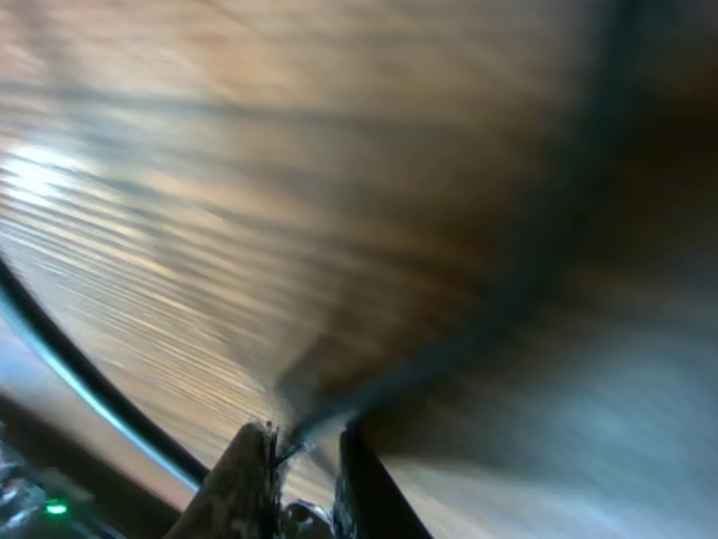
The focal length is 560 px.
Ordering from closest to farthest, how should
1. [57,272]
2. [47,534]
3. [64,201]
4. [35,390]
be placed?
[64,201] < [57,272] < [35,390] < [47,534]

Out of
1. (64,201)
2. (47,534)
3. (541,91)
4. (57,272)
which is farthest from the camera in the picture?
(47,534)

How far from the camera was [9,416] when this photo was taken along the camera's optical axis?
1.318 feet

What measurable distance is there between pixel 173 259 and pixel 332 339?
2.8cm

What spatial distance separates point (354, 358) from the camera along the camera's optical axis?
7.6 cm

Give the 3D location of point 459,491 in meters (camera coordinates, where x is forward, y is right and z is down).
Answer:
(0.090, 0.016, 0.035)

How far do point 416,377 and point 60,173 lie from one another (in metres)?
0.062

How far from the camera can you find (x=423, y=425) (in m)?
0.080

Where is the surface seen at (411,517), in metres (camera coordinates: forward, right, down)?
(0.065, 0.006, 0.028)

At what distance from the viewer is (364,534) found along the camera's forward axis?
0.205 feet

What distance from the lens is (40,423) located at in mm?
381

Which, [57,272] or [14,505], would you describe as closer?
[57,272]

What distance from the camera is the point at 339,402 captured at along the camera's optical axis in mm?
89

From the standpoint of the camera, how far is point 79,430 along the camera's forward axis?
288 millimetres

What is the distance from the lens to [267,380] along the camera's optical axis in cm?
9.8

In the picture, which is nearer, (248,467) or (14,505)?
(248,467)

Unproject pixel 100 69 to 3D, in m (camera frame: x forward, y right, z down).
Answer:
(0.059, -0.029, -0.023)

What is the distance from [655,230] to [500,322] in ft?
0.061

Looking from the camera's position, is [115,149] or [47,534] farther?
[47,534]

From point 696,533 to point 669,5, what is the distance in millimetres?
58

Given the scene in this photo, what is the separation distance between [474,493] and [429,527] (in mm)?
25

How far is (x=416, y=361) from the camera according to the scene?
0.069m

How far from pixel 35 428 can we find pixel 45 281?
0.328m
